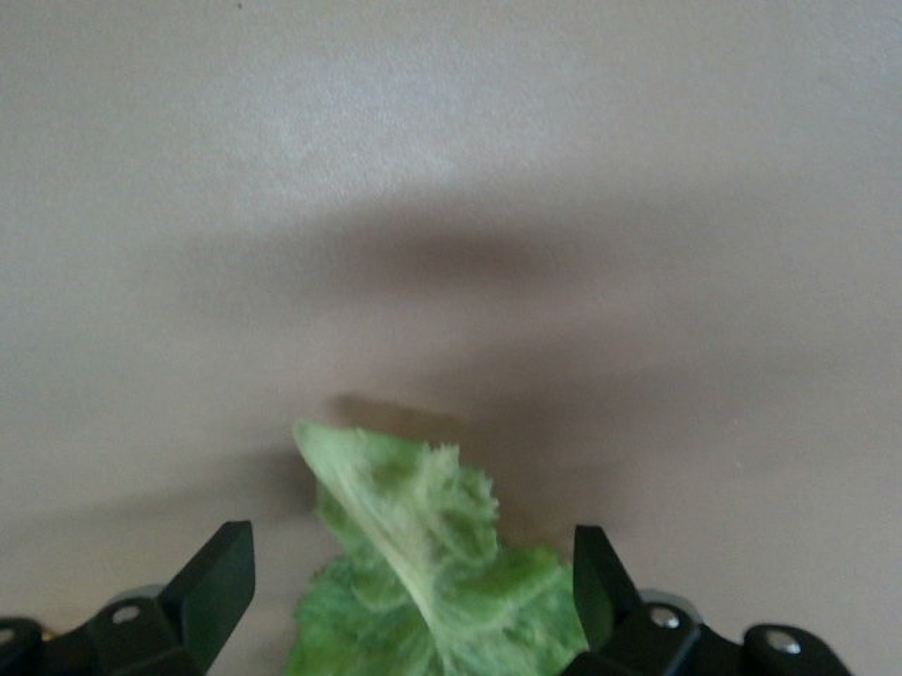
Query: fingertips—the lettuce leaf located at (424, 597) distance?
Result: 3.1 centimeters.
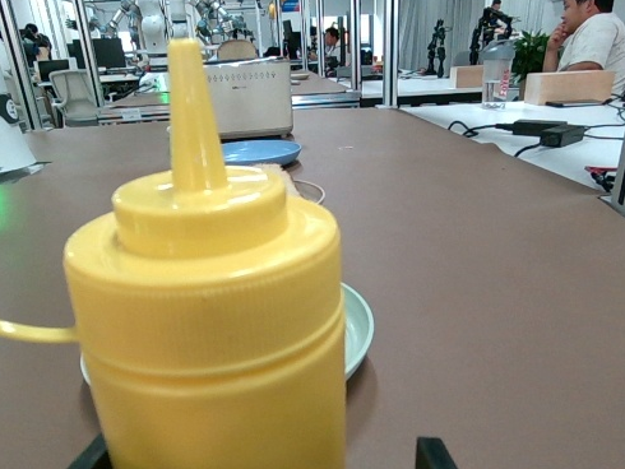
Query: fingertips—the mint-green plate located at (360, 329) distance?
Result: 19.2 centimeters.
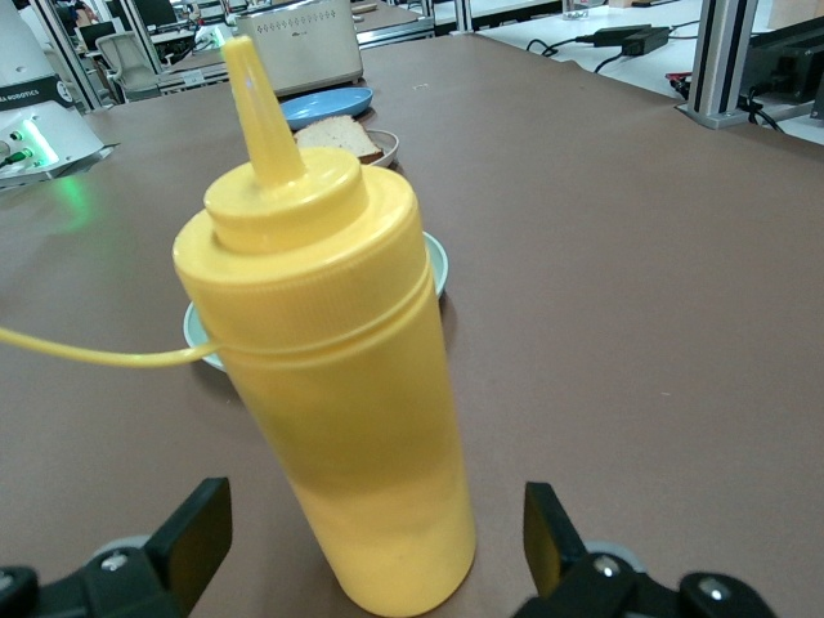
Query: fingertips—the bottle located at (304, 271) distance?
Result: 9.3 centimeters.
